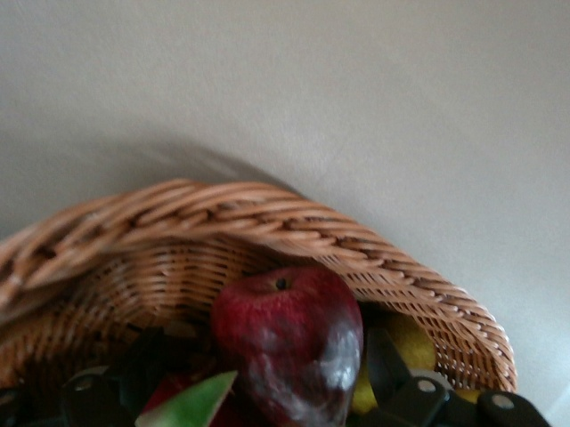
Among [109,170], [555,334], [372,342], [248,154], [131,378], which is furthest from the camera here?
[555,334]

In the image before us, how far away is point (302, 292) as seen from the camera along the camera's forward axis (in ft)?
0.511

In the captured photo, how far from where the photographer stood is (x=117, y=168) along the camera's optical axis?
0.164m

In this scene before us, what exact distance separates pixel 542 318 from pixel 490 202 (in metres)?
0.164

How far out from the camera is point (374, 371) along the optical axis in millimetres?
136

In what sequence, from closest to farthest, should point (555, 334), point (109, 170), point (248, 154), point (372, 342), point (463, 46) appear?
point (372, 342) < point (109, 170) < point (248, 154) < point (463, 46) < point (555, 334)

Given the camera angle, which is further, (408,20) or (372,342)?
(408,20)

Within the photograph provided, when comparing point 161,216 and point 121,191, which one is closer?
point 161,216

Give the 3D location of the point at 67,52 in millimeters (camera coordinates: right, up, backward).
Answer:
(-93, 69, -144)

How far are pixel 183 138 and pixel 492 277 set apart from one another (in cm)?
26.7

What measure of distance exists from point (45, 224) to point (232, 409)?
0.111 m

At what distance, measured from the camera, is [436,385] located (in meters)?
0.103

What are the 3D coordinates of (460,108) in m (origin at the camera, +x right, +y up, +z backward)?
(0.111, 0.070, -0.220)

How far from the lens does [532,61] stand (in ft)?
0.751

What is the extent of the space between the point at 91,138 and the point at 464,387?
0.868ft

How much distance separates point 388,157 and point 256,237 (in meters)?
0.113

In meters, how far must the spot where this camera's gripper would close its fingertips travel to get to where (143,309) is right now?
0.067

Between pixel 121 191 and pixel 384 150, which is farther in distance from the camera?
pixel 384 150

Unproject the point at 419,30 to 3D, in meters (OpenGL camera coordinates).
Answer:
(0.075, 0.106, -0.194)

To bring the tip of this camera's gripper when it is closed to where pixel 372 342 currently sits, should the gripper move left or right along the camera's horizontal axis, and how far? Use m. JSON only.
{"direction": "right", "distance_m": 0.045}

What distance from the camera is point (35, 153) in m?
0.151

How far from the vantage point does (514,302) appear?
308 millimetres

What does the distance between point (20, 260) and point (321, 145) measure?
0.146 metres

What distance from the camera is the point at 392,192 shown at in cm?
22.3

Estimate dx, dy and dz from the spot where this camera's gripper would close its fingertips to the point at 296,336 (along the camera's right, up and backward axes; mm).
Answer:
(14, 12, 18)

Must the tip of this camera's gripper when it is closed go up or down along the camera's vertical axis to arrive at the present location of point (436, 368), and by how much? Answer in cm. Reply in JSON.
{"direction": "down", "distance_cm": 4.1}

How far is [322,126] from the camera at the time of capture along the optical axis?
193mm
